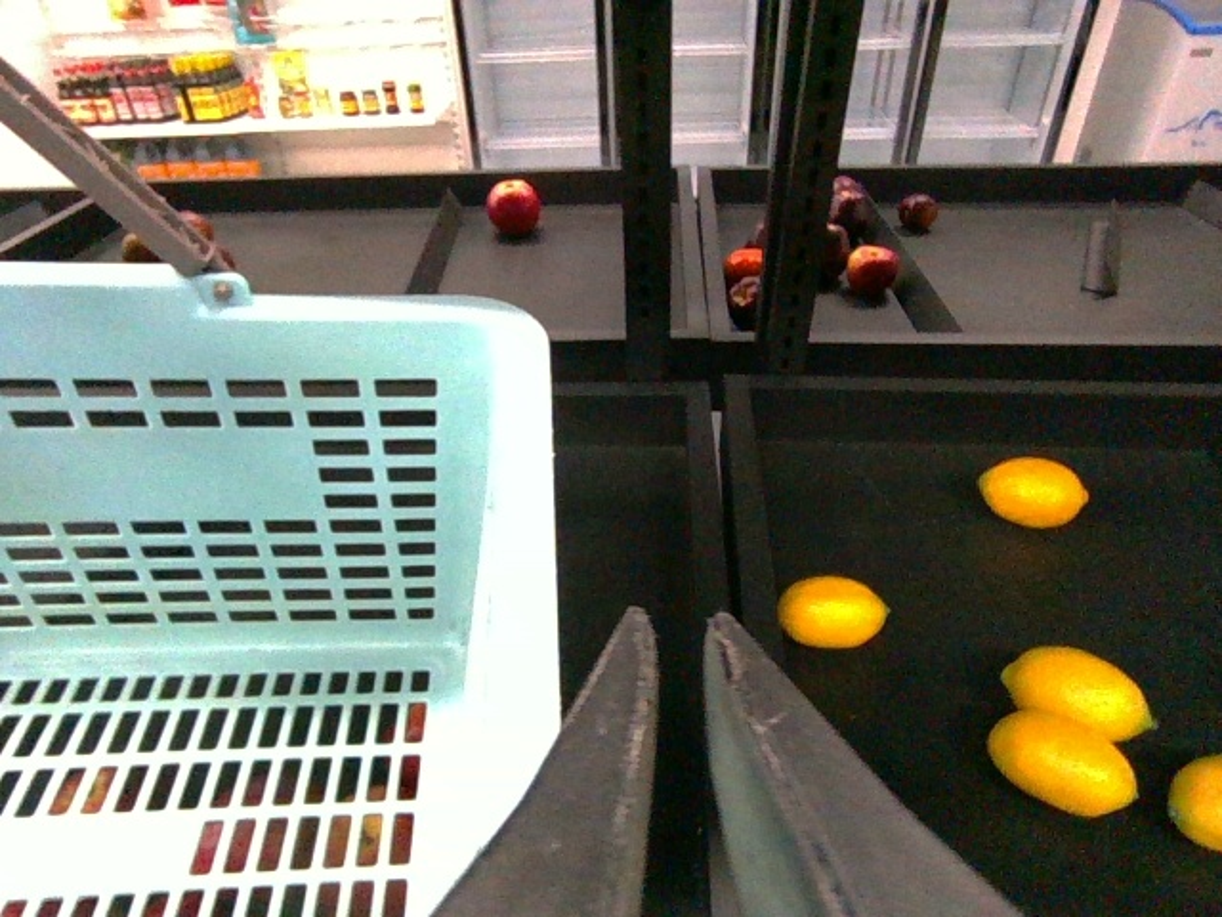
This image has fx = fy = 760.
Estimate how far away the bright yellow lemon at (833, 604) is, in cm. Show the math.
Physical size ~ 5.7 cm
Edge pixels: (833, 575), (833, 646)
Size in the image = 646 - 575 = 71 px
Depth = focal length * physical size / size in the image = 760 * 5.7 / 71 = 61.0 cm
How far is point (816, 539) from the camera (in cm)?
71.2
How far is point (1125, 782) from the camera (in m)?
0.474
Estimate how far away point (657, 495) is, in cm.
76.0
